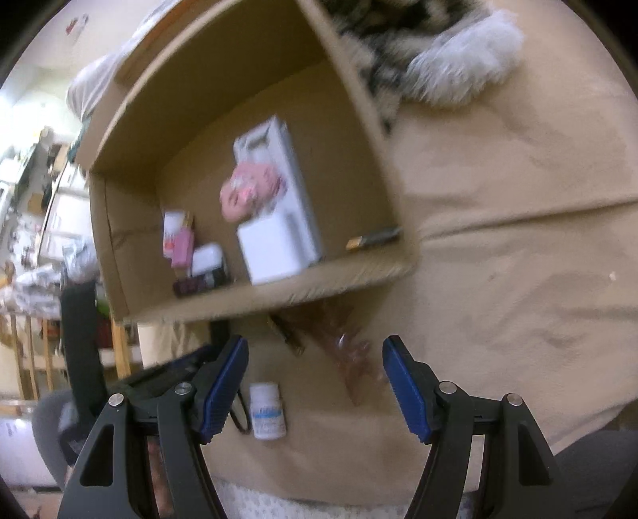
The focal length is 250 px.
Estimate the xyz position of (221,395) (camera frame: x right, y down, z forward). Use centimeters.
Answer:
(-3.5, 4.3, 7.7)

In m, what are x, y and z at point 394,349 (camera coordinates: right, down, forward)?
(0.032, 0.030, 0.097)

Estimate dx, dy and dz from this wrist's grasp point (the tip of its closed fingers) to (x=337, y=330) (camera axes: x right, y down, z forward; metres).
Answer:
(0.013, 0.002, 0.043)

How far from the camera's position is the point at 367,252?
0.508 ft

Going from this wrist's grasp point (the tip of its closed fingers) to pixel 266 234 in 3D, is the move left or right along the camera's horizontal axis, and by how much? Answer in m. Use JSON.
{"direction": "left", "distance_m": 0.034}

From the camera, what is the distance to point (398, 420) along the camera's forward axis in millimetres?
143

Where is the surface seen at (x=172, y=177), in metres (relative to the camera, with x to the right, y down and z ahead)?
(-0.174, -0.119, 0.241)

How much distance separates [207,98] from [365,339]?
23.9 centimetres

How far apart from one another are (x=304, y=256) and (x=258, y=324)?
0.08 m

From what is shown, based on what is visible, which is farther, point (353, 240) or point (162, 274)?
point (162, 274)

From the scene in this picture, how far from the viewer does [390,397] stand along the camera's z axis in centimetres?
14.9

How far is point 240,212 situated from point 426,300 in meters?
0.15

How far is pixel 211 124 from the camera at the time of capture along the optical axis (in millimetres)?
203

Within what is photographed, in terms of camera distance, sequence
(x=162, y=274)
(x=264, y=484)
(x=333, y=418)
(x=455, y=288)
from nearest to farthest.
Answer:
(x=455, y=288), (x=333, y=418), (x=264, y=484), (x=162, y=274)

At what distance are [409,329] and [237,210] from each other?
0.490 feet

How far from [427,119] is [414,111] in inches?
0.57

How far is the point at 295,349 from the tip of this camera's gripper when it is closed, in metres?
0.06

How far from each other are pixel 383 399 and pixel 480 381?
0.07 m

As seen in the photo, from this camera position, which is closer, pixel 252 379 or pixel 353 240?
pixel 353 240

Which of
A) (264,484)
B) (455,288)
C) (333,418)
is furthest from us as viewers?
(264,484)

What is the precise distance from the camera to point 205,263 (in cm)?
22.0

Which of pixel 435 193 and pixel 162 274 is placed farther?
pixel 162 274

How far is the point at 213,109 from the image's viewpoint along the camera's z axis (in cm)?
18.0

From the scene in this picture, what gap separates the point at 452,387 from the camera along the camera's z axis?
70 millimetres

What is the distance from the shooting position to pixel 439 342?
0.457ft

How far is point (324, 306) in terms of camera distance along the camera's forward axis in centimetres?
17.9

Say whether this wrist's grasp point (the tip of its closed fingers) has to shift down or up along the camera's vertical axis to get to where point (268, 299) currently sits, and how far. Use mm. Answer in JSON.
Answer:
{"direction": "up", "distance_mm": 26}
